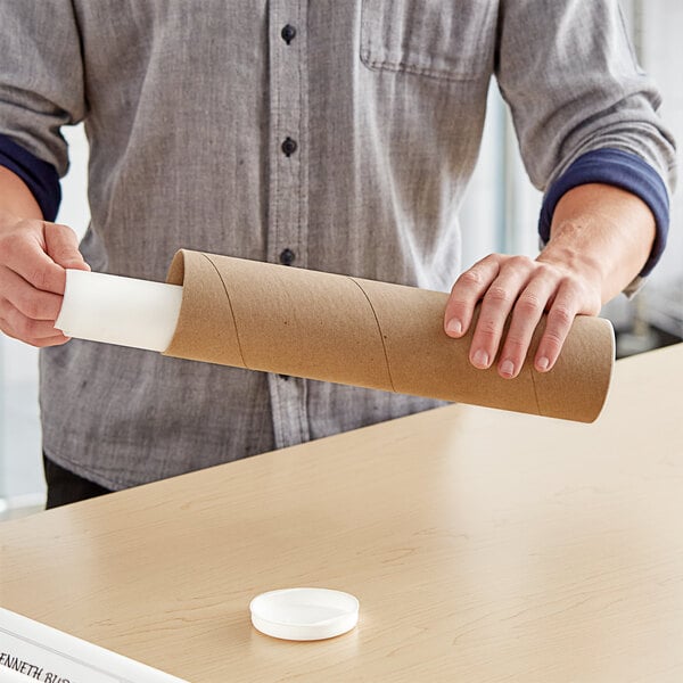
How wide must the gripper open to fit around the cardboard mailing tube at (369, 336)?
7 centimetres.

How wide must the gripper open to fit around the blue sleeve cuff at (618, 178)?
10 centimetres.

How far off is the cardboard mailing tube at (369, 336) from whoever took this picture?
111 centimetres.

